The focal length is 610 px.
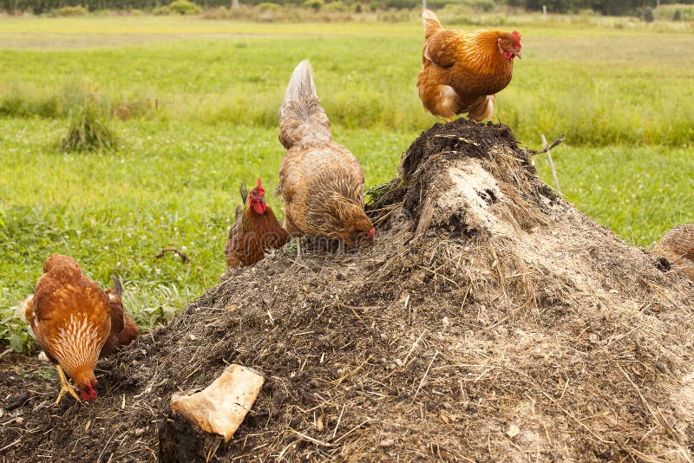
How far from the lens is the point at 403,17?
147 ft

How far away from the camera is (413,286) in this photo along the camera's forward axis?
3104mm

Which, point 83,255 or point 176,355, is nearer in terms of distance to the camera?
point 176,355

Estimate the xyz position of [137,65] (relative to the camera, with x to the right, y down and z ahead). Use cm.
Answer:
(-795, -630, 2325)

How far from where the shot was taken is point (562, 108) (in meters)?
12.0

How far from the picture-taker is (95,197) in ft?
26.4

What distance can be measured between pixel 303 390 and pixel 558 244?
173cm

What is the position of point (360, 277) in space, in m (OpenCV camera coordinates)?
(0.07, 0.25, 3.32)

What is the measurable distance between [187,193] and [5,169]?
3.07m

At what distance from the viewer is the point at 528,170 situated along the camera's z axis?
4.01 metres

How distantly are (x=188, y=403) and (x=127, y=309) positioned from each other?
220 cm

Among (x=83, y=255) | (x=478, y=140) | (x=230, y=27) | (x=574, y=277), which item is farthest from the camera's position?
(x=230, y=27)

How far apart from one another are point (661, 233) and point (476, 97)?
335 cm

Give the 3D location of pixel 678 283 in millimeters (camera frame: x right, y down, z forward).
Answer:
(1992, 310, 3680)

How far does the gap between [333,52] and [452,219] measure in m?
25.1

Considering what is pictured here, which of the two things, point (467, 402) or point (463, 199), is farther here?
point (463, 199)

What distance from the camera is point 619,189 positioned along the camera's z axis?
8.53 meters

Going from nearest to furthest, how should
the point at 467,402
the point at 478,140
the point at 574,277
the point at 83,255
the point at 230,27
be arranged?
the point at 467,402
the point at 574,277
the point at 478,140
the point at 83,255
the point at 230,27

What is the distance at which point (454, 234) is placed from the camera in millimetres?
3248

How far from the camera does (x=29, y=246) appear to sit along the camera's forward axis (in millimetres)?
6445

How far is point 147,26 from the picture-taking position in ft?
134

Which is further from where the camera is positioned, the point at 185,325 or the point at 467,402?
the point at 185,325

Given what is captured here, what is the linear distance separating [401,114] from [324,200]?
10000mm
